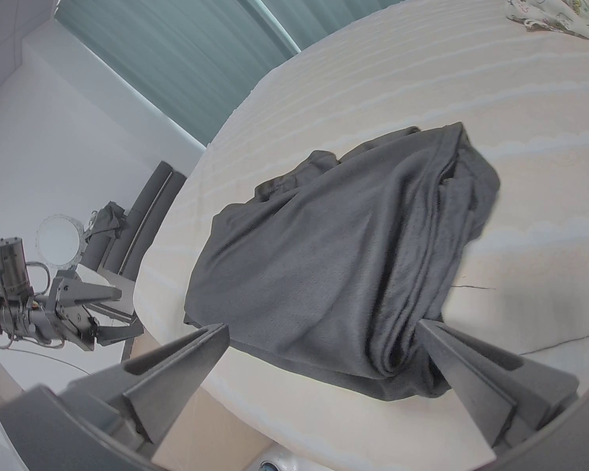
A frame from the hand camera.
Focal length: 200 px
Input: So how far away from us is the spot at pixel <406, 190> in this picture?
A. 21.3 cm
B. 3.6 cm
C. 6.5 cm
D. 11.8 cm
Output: D
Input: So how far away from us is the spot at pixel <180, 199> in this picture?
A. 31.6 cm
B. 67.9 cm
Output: B
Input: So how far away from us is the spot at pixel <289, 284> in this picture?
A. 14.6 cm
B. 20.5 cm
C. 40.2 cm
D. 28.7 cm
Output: A
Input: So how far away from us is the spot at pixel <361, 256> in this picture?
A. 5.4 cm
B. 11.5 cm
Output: B
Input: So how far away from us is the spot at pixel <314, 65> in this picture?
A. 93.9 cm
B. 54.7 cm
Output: B
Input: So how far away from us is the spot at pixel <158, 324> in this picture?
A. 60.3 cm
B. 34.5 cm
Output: B
